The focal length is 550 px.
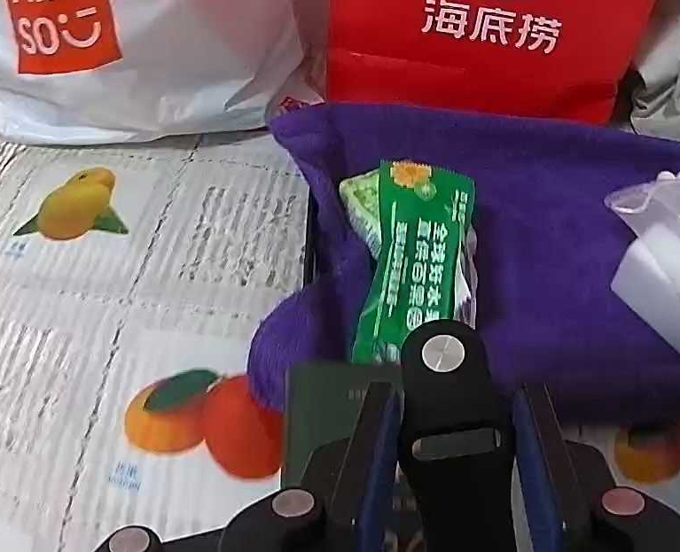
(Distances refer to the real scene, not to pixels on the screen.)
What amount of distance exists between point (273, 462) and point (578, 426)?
151 millimetres

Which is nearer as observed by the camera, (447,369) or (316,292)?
(447,369)

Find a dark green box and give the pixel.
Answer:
[337, 426]

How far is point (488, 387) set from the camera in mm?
122

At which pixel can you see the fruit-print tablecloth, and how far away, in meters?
(19, 334), 0.274 meters

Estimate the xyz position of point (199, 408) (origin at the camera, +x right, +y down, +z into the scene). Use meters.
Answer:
(-0.070, 0.064, 0.256)

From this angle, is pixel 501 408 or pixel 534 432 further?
pixel 501 408

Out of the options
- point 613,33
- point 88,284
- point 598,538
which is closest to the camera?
point 598,538

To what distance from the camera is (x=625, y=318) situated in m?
0.292

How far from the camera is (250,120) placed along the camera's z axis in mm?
367

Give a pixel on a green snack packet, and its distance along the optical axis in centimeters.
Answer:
(415,256), 28.1 centimeters

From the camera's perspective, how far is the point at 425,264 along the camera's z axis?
280mm

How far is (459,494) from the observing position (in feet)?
0.373

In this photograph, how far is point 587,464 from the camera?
0.084 meters

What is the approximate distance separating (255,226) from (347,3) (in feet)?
0.542

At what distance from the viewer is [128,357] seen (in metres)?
0.271

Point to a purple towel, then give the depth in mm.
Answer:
(553, 247), 326 mm

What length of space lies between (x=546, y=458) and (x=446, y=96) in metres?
0.345

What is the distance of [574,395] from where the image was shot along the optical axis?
229 mm

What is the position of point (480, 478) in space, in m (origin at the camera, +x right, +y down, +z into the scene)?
(0.030, 0.046, 0.114)

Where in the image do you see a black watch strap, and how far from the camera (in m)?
(465, 495), 0.113 m

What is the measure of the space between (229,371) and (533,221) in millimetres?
213
